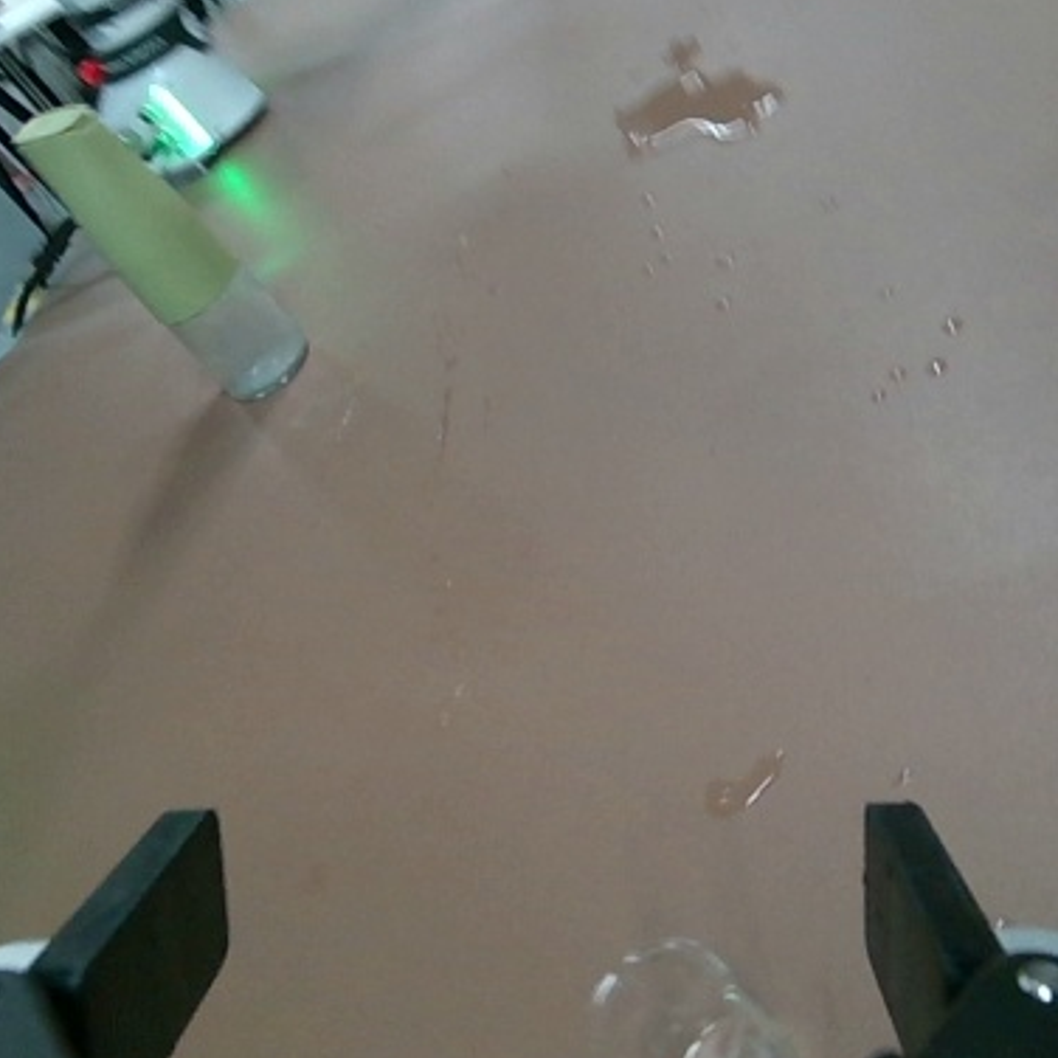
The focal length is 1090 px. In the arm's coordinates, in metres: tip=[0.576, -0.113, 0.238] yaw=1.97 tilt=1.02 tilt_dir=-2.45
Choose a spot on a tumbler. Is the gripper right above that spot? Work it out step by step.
Tumbler: at (685, 1039)
Spot straight below the gripper: below the picture
Error right in the picture ≈ -0.077 m
Error up in the picture ≈ 0.053 m
Picture right, in the arm's axes = (cos(yaw), sin(yaw)) = (cos(1.97), sin(1.97)) = (-0.389, 0.921)
Picture up, in the arm's axes = (-sin(yaw), cos(yaw)) = (-0.921, -0.389)
Move = error right × picture right + error up × picture up = -0.077 × (-0.389, 0.921) + 0.053 × (-0.921, -0.389) = (-0.019, -0.092) m
New position = tip + move = (0.576, -0.113) + (-0.019, -0.092) = (0.557, -0.205) m
Length of the move = √((-0.019)² + (-0.092)²) = 0.094 m
Lined up (within 0.02 m)? 0.094 ≥ 0.02, so no
